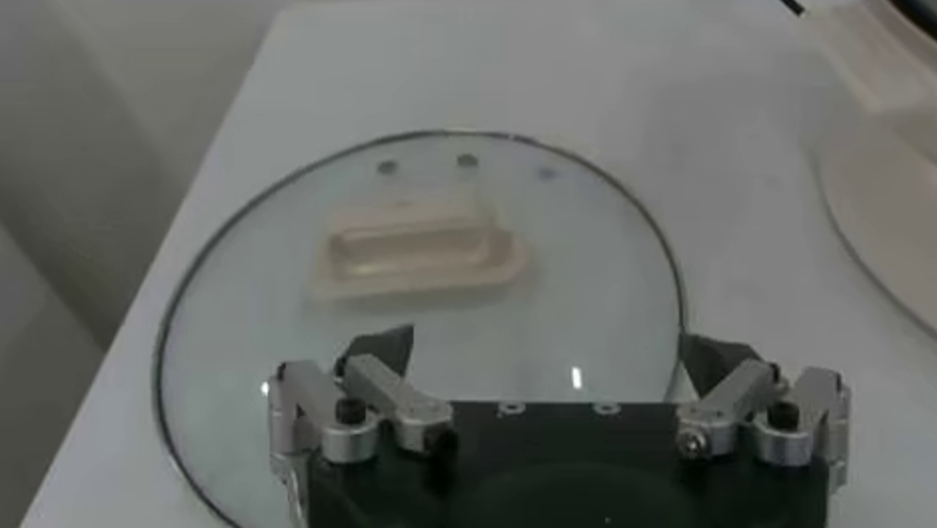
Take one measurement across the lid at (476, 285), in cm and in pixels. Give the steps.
True size ≈ 28.6 cm
Endpoints: (156, 414), (650, 216)
Apparent size = √((650 - 156)² + (414 - 216)²) = 532 px
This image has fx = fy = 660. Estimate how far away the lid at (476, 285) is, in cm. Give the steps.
Depth = focal length · true size / apparent size = 660 · 28.6 / 532 = 35.5 cm
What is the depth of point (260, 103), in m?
0.520
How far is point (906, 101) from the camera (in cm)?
27.0
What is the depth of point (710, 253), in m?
0.384
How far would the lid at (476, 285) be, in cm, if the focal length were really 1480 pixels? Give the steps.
Depth = focal length · true size / apparent size = 1480 · 28.6 / 532 = 79.6 cm
